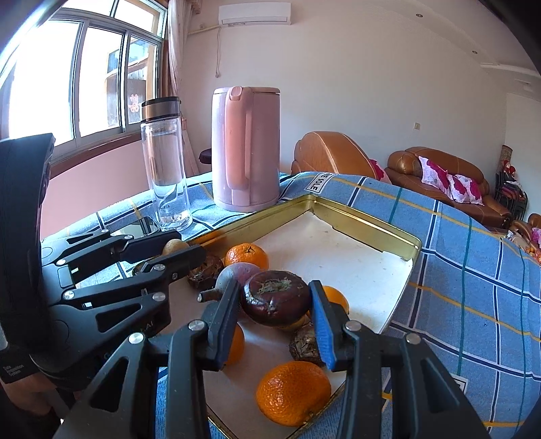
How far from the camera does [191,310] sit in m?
0.18

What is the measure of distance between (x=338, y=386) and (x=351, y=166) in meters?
1.15

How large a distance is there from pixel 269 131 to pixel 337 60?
7.537 ft

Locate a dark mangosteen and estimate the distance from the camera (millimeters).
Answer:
(275, 302), 97 millimeters

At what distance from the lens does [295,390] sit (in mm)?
87

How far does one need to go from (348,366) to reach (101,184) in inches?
59.45

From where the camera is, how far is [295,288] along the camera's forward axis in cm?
10.4

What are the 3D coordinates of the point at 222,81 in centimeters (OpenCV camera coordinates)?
(-55.3, -167.8, 180.9)

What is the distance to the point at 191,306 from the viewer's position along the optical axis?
0.600 feet

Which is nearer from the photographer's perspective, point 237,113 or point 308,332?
point 308,332

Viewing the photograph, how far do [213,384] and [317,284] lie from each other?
0.366 ft

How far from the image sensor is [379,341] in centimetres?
6.3

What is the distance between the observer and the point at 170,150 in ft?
0.86

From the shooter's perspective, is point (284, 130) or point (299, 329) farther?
point (284, 130)

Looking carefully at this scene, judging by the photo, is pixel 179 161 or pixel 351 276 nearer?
pixel 351 276

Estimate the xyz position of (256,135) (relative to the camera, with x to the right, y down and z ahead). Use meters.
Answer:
(-0.027, -0.155, 0.304)

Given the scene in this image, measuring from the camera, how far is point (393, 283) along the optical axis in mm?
215

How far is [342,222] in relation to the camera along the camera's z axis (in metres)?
0.30
